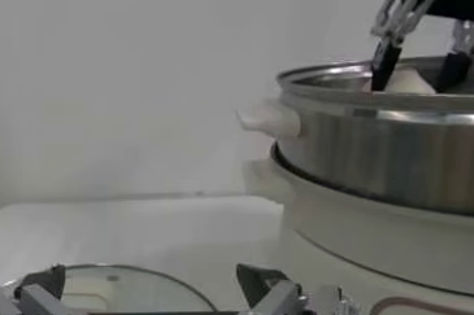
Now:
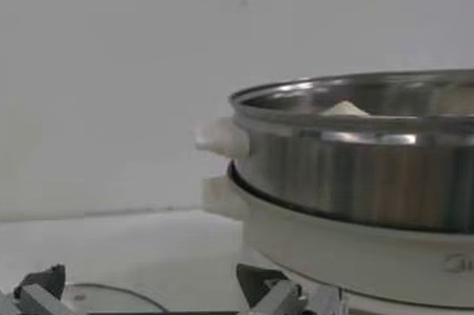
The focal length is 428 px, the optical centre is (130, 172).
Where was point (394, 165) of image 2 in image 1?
[456, 147]
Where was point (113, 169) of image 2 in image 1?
[143, 151]
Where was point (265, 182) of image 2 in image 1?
[315, 163]
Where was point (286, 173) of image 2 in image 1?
[338, 154]
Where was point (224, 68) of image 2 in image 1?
[261, 49]
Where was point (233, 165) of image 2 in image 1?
[276, 146]
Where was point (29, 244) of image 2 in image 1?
[57, 223]
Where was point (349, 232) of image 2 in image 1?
[406, 217]
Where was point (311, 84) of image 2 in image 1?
[357, 66]
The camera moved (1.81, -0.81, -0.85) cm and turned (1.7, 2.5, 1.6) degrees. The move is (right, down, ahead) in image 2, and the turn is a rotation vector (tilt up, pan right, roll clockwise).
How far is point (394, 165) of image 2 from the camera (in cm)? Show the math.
Same point in image 1: (456, 147)
Lens distortion: too large to triangulate
Estimated depth ≈ 26.1 cm
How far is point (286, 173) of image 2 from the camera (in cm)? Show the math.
Same point in image 1: (338, 154)
Lens distortion: small
Without the rotation = (338, 154) rotated by (-1.7, -2.5, -1.6) degrees = (315, 162)
Disparity in x = 315 − 286 = 29 px
Pixels from centre = 315 − 130 = 185 px
Depth = (focal length × move right − pixels from centre × move ahead) / disparity = (428 × 1.81 − 185 × (-0.85)) / 29 = (774.68 − (-157.25)) / 29 = 931.93 / 29 = 32.1 cm
